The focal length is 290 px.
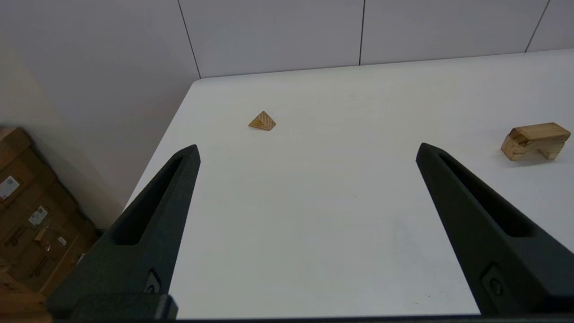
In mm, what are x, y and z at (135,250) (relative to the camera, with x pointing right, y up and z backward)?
(-39, -21, -72)

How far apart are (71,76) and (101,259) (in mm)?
864

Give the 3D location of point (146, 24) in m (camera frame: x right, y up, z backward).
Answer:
(-0.329, 0.319, -0.649)

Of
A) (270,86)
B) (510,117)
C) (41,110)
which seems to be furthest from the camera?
(41,110)

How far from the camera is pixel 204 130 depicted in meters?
0.54

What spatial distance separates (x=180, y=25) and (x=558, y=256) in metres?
0.75

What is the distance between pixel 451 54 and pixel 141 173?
3.178 feet

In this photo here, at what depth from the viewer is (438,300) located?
282 millimetres

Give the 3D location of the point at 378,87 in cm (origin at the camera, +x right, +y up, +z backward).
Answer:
(18.7, 16.8, -62.1)

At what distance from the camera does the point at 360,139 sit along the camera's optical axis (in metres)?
0.48

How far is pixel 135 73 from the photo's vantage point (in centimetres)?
72.2

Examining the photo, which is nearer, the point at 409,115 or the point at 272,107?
the point at 409,115

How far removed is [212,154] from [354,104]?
0.956 feet

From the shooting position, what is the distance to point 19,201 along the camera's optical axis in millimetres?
881

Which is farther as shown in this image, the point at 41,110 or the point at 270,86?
the point at 41,110

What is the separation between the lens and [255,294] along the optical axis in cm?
29.8

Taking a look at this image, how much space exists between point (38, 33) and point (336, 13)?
0.68 meters

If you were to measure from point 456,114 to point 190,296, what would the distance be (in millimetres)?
516

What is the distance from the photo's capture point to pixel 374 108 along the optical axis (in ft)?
1.83

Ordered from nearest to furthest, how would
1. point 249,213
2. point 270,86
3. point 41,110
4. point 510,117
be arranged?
point 249,213
point 510,117
point 270,86
point 41,110

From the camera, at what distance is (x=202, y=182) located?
16.99 inches

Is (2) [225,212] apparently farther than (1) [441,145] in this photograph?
No

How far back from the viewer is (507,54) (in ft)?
2.32
